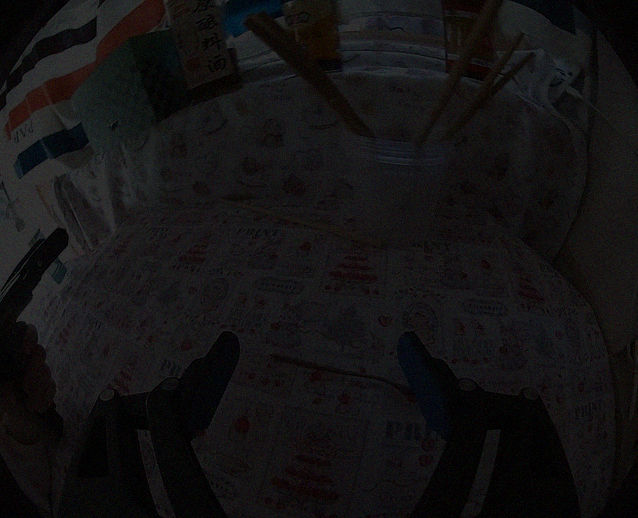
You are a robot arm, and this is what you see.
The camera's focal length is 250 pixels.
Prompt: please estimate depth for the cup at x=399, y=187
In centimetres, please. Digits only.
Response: 17.3

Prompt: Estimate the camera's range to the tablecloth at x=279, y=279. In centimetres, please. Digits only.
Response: 21.1

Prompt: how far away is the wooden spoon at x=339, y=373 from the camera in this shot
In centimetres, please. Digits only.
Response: 15.0

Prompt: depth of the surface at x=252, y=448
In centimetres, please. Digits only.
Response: 11.8

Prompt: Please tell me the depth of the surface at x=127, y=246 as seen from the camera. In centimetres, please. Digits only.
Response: 29.1

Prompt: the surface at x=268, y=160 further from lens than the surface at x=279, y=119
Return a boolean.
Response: True

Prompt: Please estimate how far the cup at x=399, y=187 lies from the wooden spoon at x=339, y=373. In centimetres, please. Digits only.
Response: 14.0

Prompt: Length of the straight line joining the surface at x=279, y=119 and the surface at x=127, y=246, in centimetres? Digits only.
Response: 29.0

